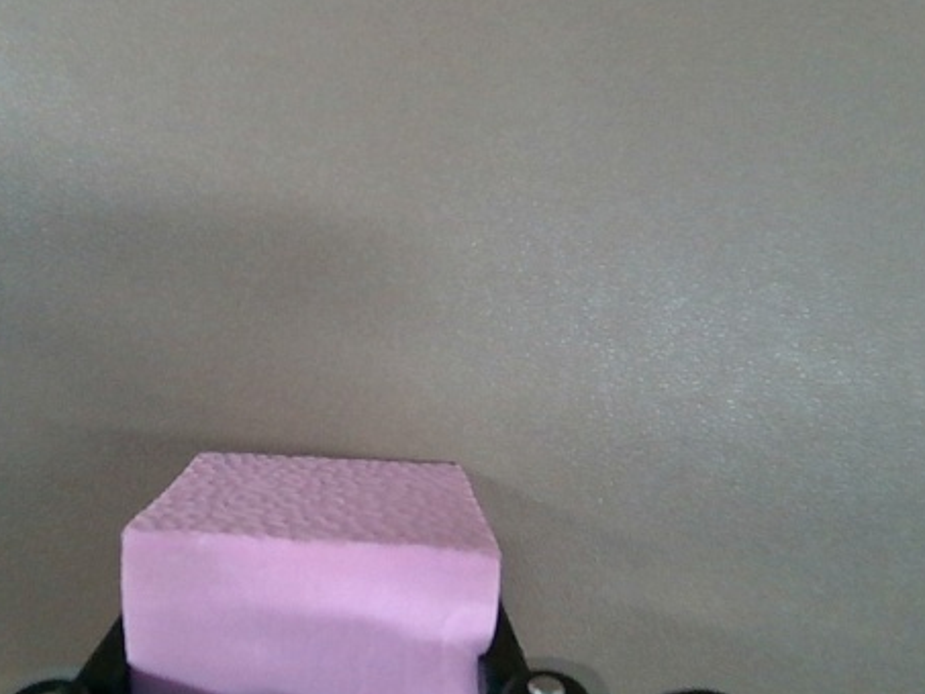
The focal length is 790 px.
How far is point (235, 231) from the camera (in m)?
0.178
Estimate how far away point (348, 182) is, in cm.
17.7
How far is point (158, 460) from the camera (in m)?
0.179
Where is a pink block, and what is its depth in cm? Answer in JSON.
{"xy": [309, 597], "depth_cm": 11.8}
